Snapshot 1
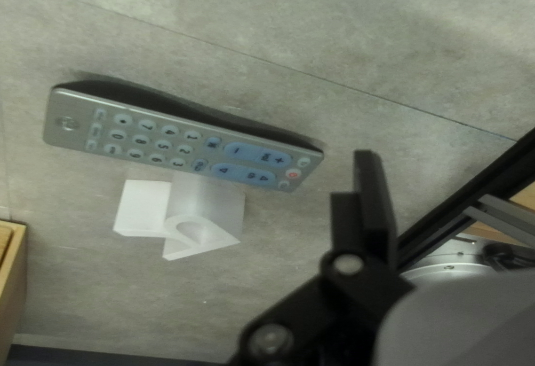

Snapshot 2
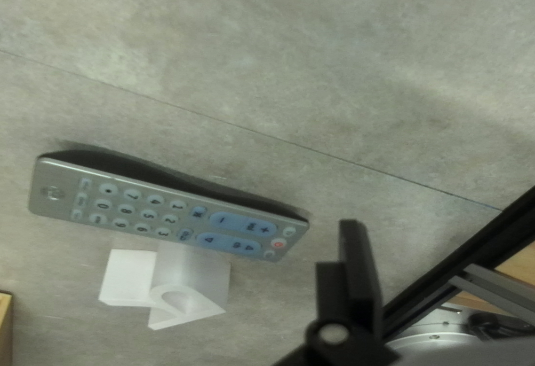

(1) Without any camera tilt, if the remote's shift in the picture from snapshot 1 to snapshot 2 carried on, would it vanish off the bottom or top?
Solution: bottom
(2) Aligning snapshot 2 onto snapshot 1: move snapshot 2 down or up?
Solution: up
